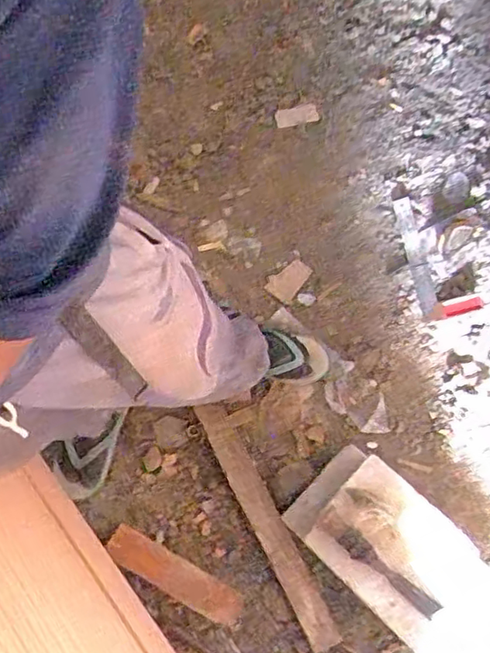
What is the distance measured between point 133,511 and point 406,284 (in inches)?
27.87

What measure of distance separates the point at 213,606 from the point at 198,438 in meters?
0.309

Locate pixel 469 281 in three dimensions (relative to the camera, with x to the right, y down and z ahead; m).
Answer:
(0.449, -0.090, 1.185)

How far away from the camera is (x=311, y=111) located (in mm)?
1431

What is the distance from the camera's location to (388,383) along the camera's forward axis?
3.979 feet

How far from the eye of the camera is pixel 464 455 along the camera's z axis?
1.122 m

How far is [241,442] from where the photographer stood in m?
1.188

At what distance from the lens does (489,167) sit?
1257mm

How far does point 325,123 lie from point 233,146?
0.739 feet

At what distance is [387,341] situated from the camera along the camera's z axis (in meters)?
1.228

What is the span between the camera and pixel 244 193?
4.671 feet

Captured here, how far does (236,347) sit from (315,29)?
0.843 meters

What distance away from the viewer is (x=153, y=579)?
3.556ft

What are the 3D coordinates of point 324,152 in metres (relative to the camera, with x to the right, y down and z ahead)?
(0.186, -0.407, 1.394)

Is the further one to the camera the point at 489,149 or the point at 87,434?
the point at 489,149

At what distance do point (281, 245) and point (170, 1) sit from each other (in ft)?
2.782

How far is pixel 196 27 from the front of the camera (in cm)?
162.0

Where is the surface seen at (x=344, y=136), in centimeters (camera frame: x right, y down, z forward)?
(23.0, -43.8, 138.0)

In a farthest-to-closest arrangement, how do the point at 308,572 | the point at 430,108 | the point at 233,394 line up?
the point at 430,108 → the point at 233,394 → the point at 308,572

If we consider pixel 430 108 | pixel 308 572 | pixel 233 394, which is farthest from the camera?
pixel 430 108

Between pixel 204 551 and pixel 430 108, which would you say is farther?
pixel 430 108

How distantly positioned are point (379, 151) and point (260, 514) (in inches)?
32.05
